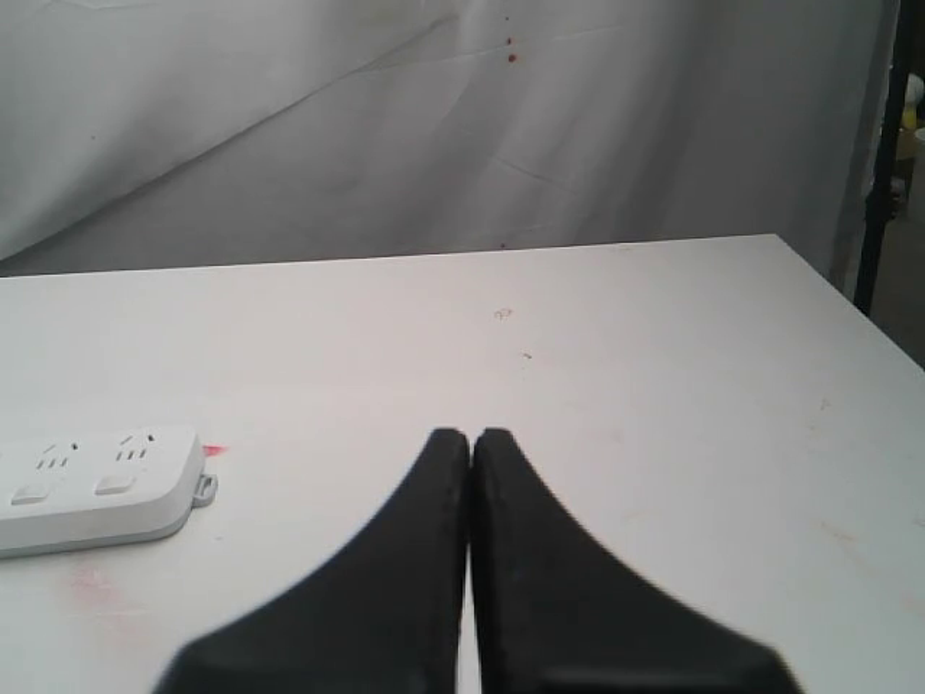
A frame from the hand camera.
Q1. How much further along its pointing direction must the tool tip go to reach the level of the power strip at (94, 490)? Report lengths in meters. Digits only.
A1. 0.217

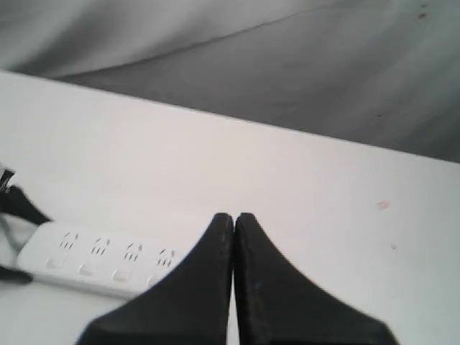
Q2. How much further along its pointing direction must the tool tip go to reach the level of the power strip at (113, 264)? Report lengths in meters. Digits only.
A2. 0.259

